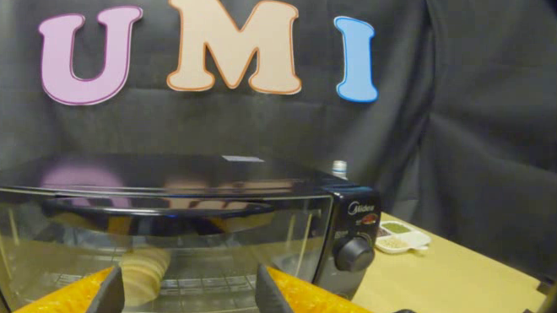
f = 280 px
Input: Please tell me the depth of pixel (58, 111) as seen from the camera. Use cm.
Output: 49.2
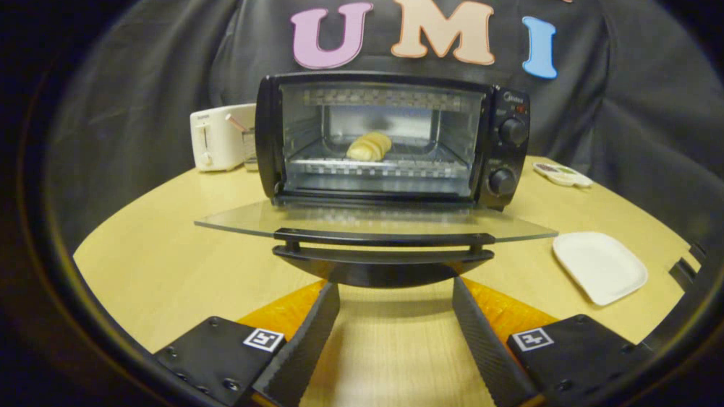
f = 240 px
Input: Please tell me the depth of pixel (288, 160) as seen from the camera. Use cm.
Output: 28.4
